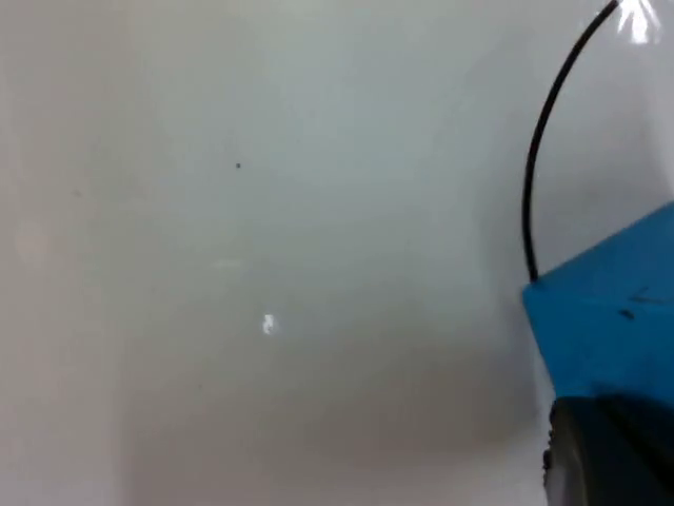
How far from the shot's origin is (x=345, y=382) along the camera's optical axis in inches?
4.94

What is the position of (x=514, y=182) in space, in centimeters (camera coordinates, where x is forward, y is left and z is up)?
(14.2, -3.8, 1.8)

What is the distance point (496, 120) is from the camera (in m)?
0.140

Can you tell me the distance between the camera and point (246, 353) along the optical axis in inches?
4.63

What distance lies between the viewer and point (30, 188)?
0.104 m

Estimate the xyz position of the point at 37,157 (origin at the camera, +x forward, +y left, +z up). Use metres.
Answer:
(0.104, 0.049, 0.017)

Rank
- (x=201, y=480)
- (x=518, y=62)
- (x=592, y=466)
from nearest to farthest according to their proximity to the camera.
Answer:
(x=592, y=466) → (x=201, y=480) → (x=518, y=62)

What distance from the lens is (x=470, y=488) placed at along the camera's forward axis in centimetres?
13.7

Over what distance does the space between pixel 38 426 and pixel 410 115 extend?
0.088 meters

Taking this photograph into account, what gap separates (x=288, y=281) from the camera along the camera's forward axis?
0.396 feet

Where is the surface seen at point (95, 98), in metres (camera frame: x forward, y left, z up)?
(0.108, 0.041, 0.027)

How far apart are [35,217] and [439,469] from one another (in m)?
0.090

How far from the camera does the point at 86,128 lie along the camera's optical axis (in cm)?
10.7

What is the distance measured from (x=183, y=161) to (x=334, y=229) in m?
0.031

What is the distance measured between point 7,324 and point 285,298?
0.150 ft

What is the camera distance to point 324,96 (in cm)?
12.4

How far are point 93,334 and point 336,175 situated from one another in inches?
2.06

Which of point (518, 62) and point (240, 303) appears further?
point (518, 62)

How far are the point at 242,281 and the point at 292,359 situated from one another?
0.058ft

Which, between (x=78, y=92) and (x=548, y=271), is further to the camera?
(x=548, y=271)

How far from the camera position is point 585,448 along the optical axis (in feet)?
0.319

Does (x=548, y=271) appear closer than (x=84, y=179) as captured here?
No

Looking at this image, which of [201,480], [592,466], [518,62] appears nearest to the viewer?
[592,466]
